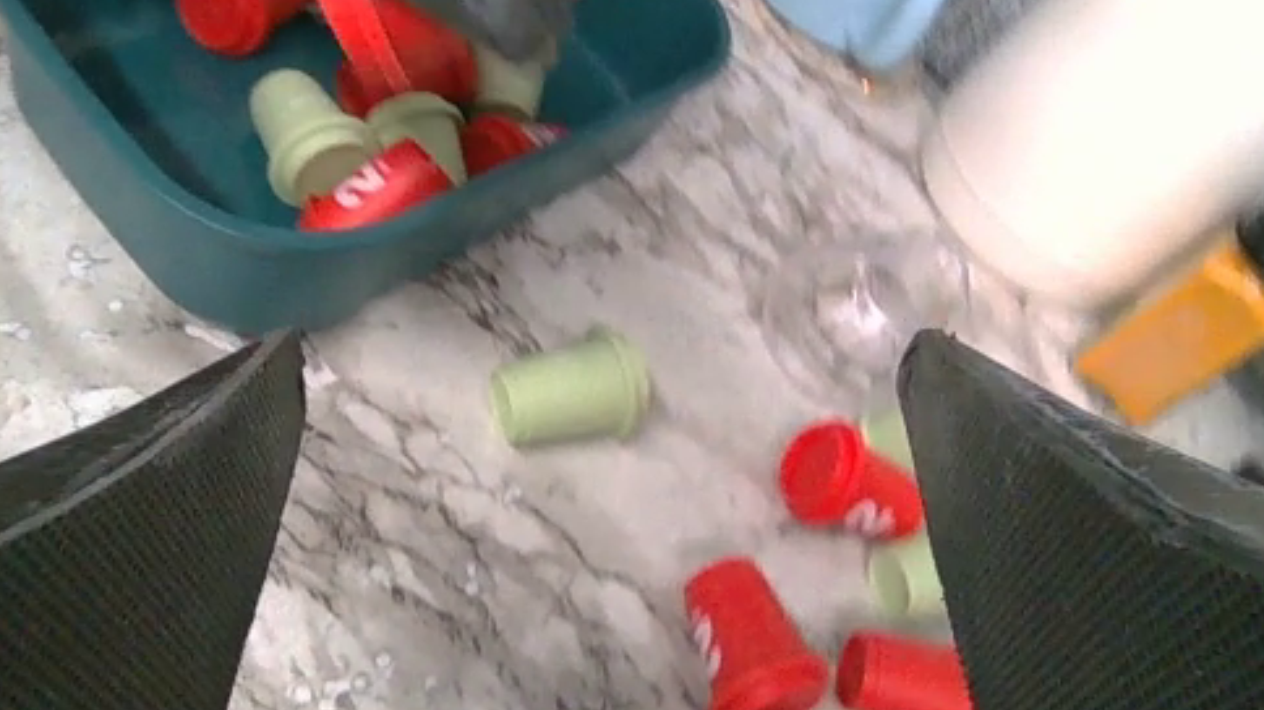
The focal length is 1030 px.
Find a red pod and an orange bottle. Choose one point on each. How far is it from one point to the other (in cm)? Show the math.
Red pod: pixel (907, 682), depth ≈ 29.9 cm
Orange bottle: pixel (1231, 304), depth ≈ 39.6 cm
Gap in the image plane ≈ 18.6 cm
Depth gap = 39.6 − 29.9 = 9.7 cm
Straight-line distance = √(gap in the image plane² + depth gap²) = √(18.6² + 9.7²) = 21.0 cm
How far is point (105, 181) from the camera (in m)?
0.273
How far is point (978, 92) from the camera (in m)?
0.468
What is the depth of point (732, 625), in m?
0.289
